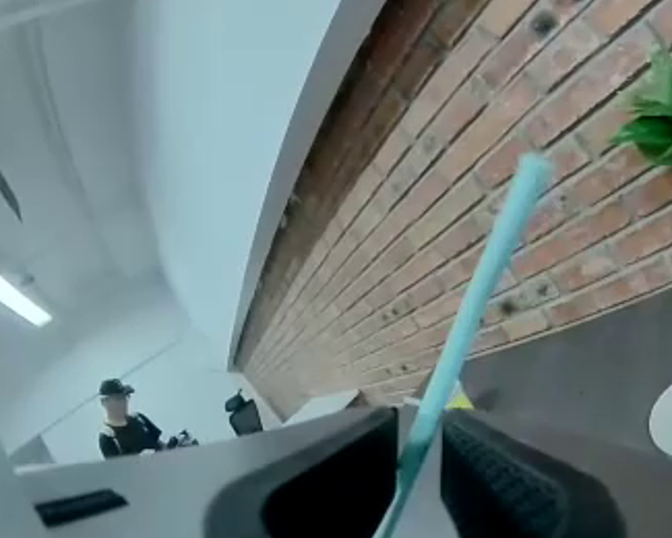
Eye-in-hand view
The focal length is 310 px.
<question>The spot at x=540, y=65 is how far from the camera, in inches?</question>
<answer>13.3</answer>
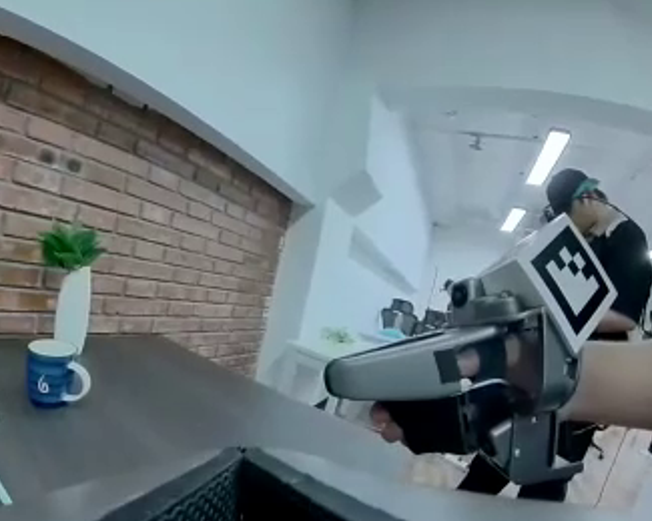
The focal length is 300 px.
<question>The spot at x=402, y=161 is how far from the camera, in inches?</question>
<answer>124.2</answer>
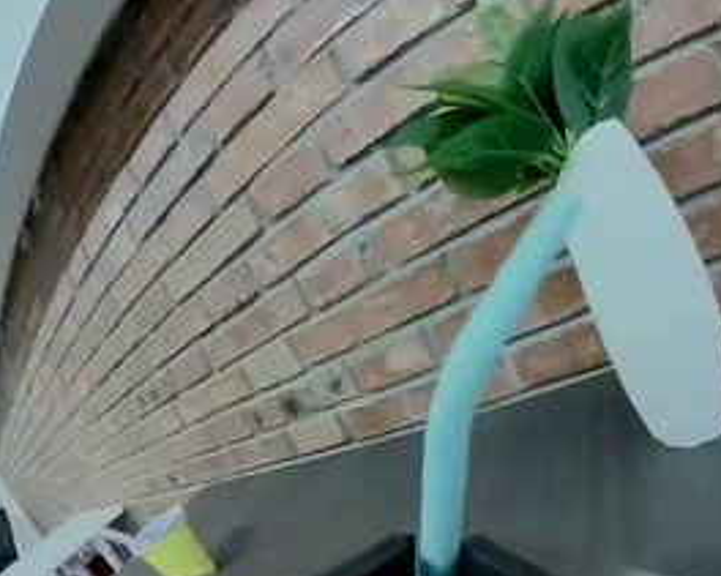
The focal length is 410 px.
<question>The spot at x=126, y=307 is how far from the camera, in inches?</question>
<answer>28.5</answer>
